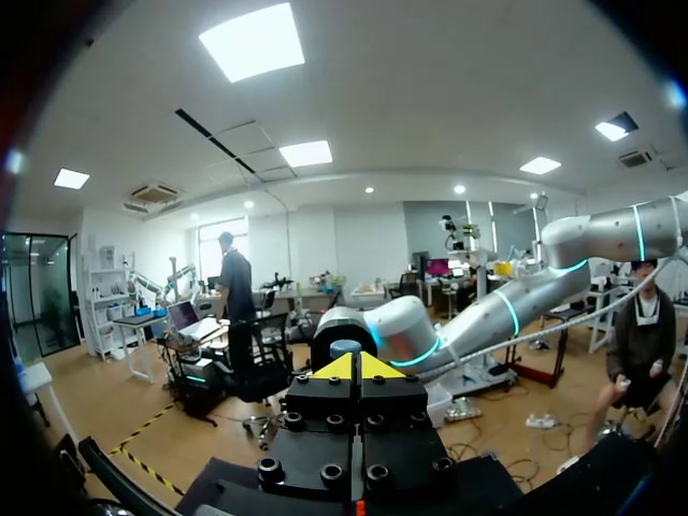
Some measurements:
Q: Camera-to-pixel x=333, y=217 range? A rough figure will do. Tell me briefly.
A: That's 4.9 m.
Q: Of pixel x=257, y=374 and pixel x=212, y=214, which has the smaller depth? Tell me briefly.
A: pixel x=257, y=374
Q: How far away from the viewer does pixel x=547, y=286 sit? A rough figure will do. Tell me briefly.
A: Roughly 0.3 m from the viewpoint.
Q: What's the distance to pixel x=477, y=156 from the camera position? A rough figure will do. Tell me briefly.
A: 2.8 m.
Q: Does pixel x=495, y=430 or pixel x=424, y=85 sit farther from the camera? Tell me briefly.
A: The more distant is pixel x=424, y=85.
Q: what is distance between pixel x=257, y=374 and pixel x=333, y=217
A rough figure will do. Tell me briefly.
A: Roughly 4.1 m.
Q: Estimate how far pixel x=495, y=430 lies from pixel x=424, y=85 in the physical scene. A rough figure will do. Tell me briefly.
A: approx 2.7 m
